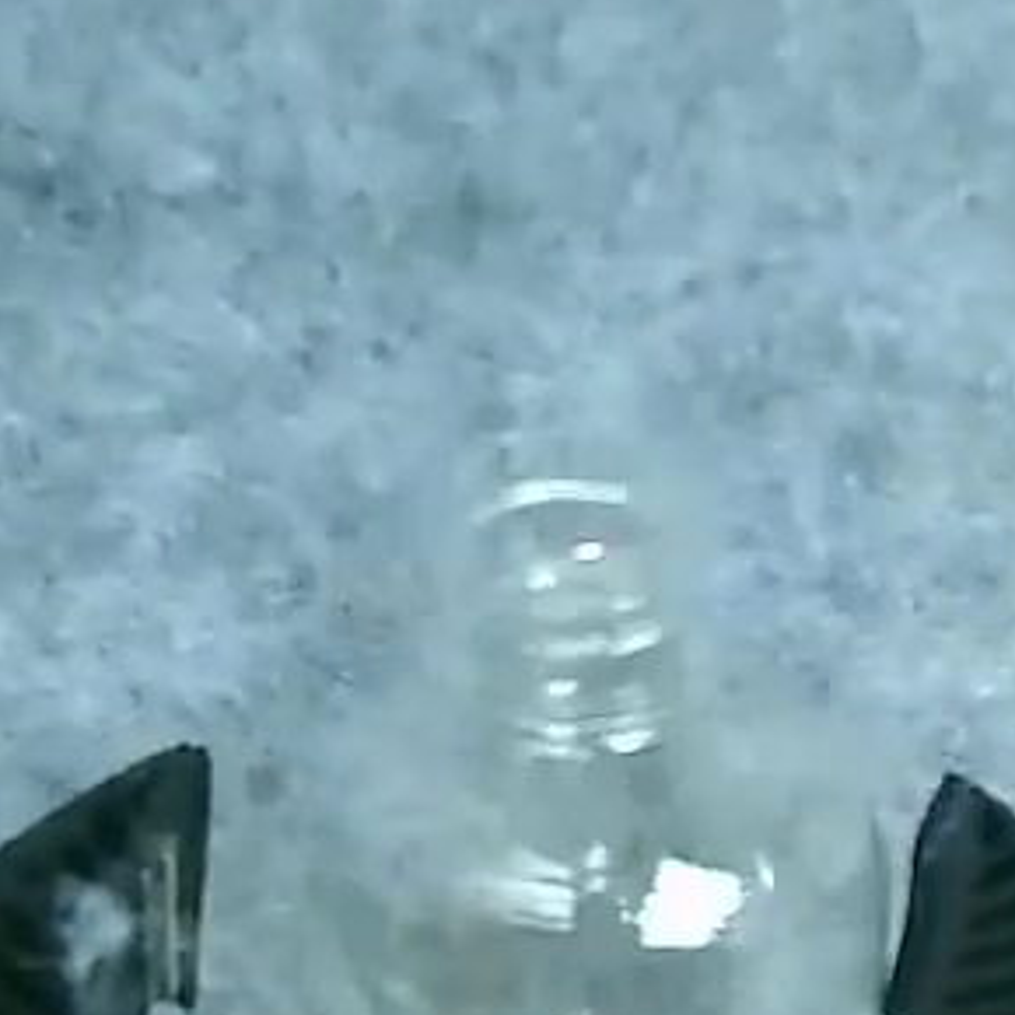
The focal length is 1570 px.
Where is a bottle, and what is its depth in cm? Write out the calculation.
Pixel: (593, 957)
Endpoints: (320, 910), (883, 910)
Apparent size = 883 - 320 = 563 px
Physical size ≈ 4.8 cm
Depth = focal length × physical size / apparent size = 1570 × 4.8 / 563 = 13.4 cm
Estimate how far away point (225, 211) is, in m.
0.115
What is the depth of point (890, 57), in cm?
10.6
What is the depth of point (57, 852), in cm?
11.0
